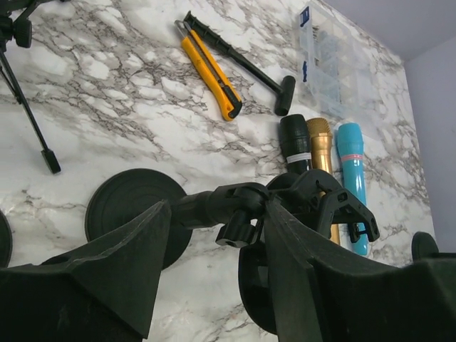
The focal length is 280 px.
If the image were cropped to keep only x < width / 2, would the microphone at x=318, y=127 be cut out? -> yes
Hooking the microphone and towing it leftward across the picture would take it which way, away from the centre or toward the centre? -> toward the centre
